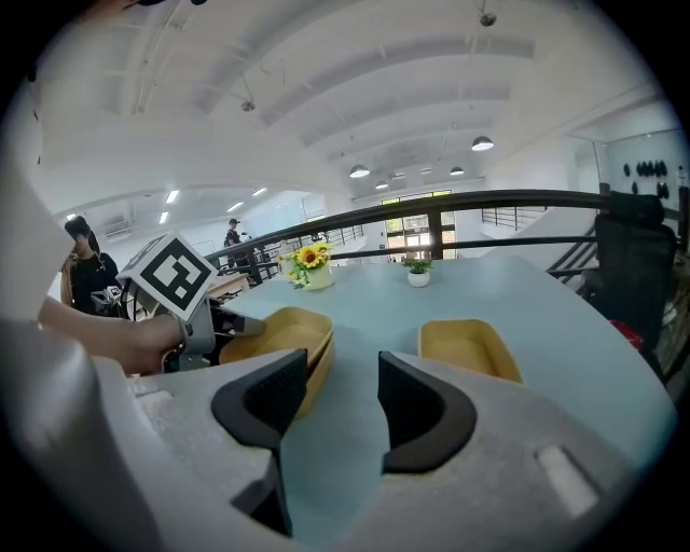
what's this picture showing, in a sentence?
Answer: it's a wide fisheye view from a gripper over a light blue table with yellowish trays and small potted plants, in a bright, high-ceilinged room.
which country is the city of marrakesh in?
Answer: morocco
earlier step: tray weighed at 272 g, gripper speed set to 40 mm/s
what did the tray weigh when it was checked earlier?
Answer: the tray weighed 272 g.
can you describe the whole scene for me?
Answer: a gripper with two black fingers is held over a pale blue table with yellowish trays and a couple of potted plants on it. on the left, a hand is by a second device with a black and white marker cube. behind the table there's a dark railing and a big bright white room with a few people in the background.
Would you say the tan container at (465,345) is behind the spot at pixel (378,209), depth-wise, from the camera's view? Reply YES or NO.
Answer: NO.
